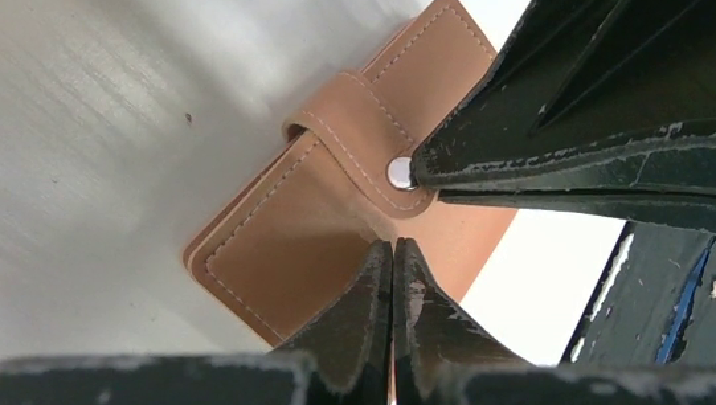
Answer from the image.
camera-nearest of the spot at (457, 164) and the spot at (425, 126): The spot at (457, 164)
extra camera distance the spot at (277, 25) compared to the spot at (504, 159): 3.9 cm
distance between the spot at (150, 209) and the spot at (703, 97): 12.0 cm
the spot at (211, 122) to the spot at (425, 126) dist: 5.9 cm
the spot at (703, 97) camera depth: 8.9 cm
